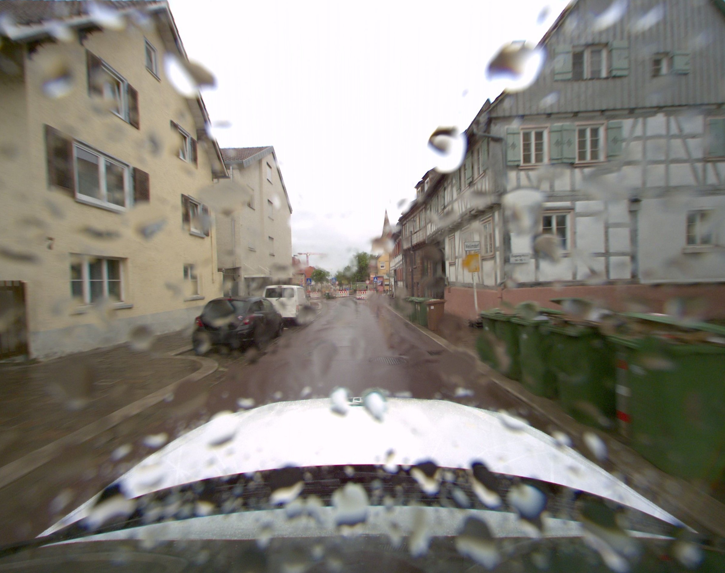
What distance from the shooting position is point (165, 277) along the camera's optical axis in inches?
415

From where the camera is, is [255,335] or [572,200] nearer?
[255,335]

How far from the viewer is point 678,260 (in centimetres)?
925

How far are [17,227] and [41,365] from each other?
10.0 feet

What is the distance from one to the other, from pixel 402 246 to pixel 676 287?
750 inches

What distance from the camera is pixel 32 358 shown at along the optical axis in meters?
6.32

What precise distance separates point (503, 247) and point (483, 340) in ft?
16.0

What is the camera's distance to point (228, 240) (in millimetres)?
17404

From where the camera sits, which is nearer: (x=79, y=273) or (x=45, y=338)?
(x=45, y=338)

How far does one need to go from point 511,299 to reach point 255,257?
16.1 meters

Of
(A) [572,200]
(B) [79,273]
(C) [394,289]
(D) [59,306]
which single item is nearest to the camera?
(D) [59,306]

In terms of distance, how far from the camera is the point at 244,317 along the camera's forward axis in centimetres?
743

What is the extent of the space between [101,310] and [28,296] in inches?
64.6

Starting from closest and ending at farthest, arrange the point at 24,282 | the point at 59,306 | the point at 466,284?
1. the point at 24,282
2. the point at 59,306
3. the point at 466,284

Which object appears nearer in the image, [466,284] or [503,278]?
[503,278]

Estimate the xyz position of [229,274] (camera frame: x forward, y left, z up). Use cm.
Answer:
(1745, 806, 73)

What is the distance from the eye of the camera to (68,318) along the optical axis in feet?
23.0

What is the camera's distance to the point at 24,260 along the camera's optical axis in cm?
633

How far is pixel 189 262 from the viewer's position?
12116 millimetres

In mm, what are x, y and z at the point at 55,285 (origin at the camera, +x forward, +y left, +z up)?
(6714, 7217, 22)

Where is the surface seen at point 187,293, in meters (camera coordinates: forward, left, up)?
(12.40, 7.50, -0.30)

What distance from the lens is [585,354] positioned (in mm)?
3147

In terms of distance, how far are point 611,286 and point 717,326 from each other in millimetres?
8321
